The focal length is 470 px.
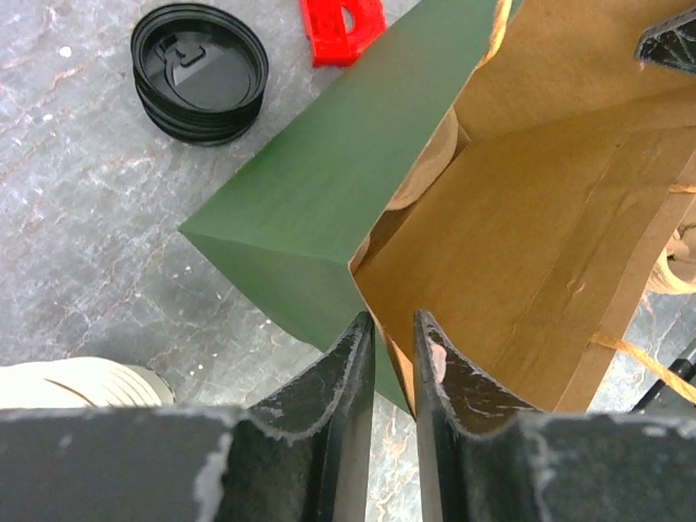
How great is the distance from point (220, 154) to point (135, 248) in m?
0.099

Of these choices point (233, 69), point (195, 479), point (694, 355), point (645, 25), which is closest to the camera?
point (195, 479)

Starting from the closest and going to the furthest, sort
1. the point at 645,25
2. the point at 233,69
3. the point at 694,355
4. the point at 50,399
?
1. the point at 50,399
2. the point at 645,25
3. the point at 233,69
4. the point at 694,355

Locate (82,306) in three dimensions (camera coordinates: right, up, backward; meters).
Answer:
(-0.196, -0.034, -0.369)

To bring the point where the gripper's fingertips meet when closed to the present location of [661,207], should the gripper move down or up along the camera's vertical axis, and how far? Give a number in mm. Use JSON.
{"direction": "up", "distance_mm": 42}

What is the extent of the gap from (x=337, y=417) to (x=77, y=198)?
374mm

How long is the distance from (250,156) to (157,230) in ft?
0.312

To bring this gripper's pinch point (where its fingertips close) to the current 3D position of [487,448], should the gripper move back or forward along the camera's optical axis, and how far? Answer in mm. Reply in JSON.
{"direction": "back", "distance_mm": 109}

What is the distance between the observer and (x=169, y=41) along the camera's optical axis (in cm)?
36.0

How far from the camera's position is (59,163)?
380 millimetres

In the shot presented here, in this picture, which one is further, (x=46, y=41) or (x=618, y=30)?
(x=46, y=41)

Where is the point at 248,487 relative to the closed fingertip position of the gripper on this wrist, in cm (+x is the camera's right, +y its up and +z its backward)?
(-2.2, 0.2, 11.3)

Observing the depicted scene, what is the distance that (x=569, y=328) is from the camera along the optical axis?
0.186 metres

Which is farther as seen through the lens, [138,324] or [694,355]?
[694,355]

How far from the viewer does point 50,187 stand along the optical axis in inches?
14.83

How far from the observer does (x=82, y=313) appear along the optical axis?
14.52 inches

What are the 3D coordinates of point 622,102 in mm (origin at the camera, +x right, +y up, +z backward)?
(148, 86, -238)

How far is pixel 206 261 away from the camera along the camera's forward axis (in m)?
0.388

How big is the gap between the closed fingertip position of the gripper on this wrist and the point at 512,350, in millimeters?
83

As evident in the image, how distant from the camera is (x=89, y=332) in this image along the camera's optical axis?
36.8cm

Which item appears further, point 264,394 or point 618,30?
point 264,394

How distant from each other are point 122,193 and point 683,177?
37.4cm

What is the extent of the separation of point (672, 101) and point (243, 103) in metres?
0.272

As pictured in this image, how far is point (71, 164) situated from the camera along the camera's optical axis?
1.250 feet

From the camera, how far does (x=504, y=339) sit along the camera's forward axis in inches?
8.27

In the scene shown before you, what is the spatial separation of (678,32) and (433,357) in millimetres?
177

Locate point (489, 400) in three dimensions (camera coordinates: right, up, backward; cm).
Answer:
(2.4, -2.3, -7.7)
